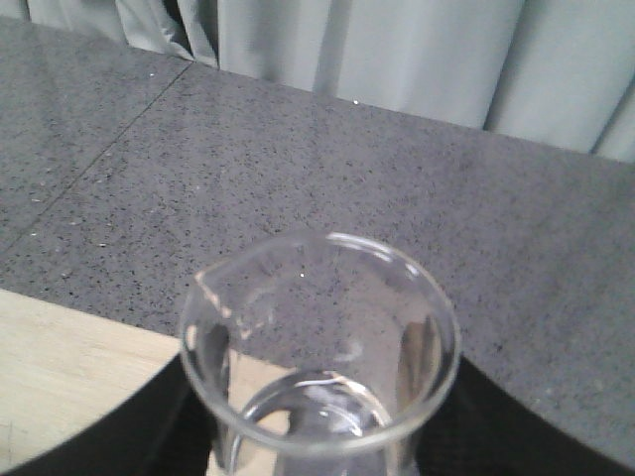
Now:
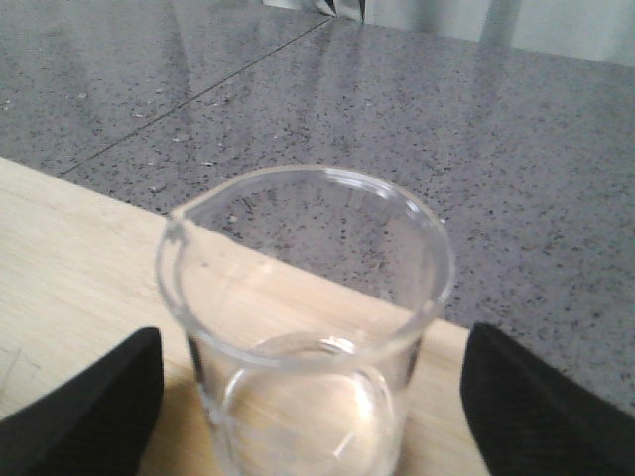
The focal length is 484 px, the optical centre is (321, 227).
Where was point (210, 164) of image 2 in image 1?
[104, 245]
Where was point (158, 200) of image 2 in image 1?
[69, 285]
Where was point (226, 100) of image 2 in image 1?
[108, 175]
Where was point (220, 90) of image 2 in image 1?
[102, 164]
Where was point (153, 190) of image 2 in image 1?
[63, 276]
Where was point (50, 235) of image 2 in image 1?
[4, 337]
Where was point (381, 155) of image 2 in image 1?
[231, 223]
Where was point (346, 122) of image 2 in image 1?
[206, 191]
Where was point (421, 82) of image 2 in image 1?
[263, 143]
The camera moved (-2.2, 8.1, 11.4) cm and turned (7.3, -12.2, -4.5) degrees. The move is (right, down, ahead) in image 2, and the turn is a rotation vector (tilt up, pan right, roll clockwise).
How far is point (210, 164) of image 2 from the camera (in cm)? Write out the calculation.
Match in image 1: (104, 245)
Lens distortion: small
With the camera's turn undone = (104, 245) rotated by (-7.3, 12.2, 4.5) degrees = (214, 292)
Shift in y = 292 − 164 = 128 px
Pixels from centre = 292 − 227 = 65 px
Depth = (focal length × move down − pixels from centre × move ahead) ÷ shift = (484 × 8.1 − 65 × 11.4) ÷ 128 = (3920.4 − 741) ÷ 128 = 3179.4 ÷ 128 = 24.8 cm
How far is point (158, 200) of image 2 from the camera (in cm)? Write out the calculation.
Match in image 1: (69, 285)
Lens distortion: small
With the camera's turn undone = (69, 285) rotated by (-7.3, 12.2, 4.5) degrees = (179, 326)
Shift in y = 326 − 200 = 126 px
Pixels from centre = 326 − 227 = 99 px
Depth = (focal length × move down − pixels from centre × move ahead) ÷ shift = (484 × 8.1 − 99 × 11.4) ÷ 126 = (3920.4 − 1128.6) ÷ 126 = 2791.8 ÷ 126 = 22.2 cm
